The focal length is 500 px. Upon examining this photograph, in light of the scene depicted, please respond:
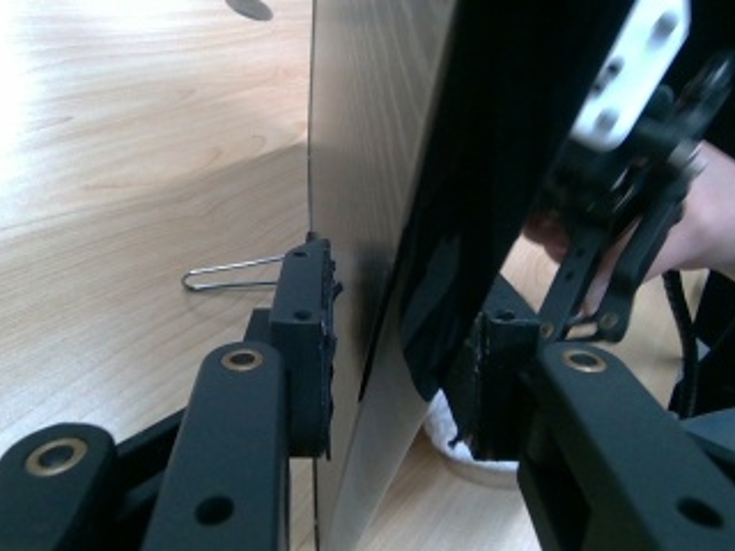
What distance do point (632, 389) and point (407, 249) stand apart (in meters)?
0.035

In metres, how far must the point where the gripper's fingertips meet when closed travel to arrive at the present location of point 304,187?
0.262

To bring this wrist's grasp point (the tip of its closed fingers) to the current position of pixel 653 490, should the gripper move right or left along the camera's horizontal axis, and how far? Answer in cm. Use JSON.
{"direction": "right", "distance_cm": 2.7}

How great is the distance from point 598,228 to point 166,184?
0.242 meters

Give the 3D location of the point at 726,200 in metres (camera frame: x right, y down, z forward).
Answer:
(0.160, -0.033, 0.234)

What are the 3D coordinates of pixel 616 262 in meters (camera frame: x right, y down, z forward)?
(0.092, -0.005, 0.191)

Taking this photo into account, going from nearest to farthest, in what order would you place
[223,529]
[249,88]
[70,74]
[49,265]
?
[223,529], [49,265], [70,74], [249,88]

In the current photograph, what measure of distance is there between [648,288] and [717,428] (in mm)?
198

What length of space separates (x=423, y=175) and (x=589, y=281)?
163mm

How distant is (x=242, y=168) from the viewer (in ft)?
1.128

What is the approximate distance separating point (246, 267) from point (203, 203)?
5.4cm

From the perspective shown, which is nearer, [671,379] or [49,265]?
[49,265]

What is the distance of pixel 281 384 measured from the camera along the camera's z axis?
67mm

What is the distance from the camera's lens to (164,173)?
0.309 metres

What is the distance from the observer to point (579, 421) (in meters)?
0.063

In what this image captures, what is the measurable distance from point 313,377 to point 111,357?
0.607 feet

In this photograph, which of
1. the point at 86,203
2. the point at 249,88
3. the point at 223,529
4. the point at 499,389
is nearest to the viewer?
the point at 223,529

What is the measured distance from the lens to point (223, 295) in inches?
10.79

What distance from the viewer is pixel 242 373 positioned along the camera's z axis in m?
0.069

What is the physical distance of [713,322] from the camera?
1.787ft

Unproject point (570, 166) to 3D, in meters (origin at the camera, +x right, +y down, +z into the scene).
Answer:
(0.074, -0.040, 0.187)

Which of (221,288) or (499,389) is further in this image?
(221,288)

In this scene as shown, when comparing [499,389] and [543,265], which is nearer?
[499,389]

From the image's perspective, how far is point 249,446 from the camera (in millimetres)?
56

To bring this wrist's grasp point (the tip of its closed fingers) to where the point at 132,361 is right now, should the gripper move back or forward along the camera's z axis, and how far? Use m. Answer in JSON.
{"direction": "forward", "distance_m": 0.117}

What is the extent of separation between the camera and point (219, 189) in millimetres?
322

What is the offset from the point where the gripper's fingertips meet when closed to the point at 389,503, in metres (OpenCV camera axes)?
(0.009, 0.110, 0.133)
